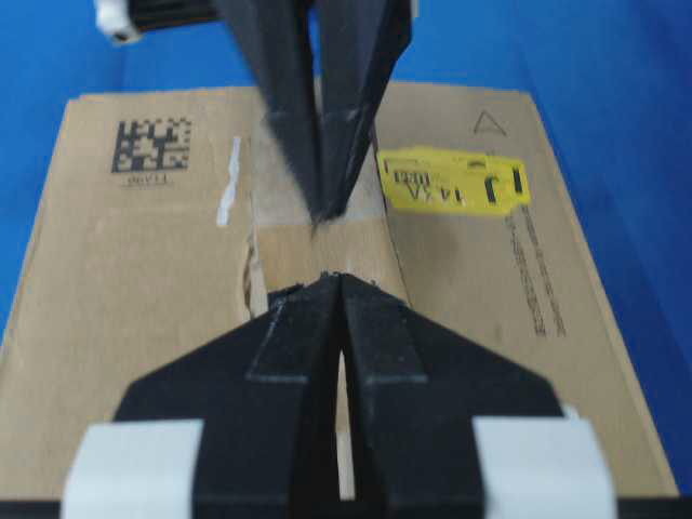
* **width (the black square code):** 3.0 centimetres.
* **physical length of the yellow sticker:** 6.0 centimetres.
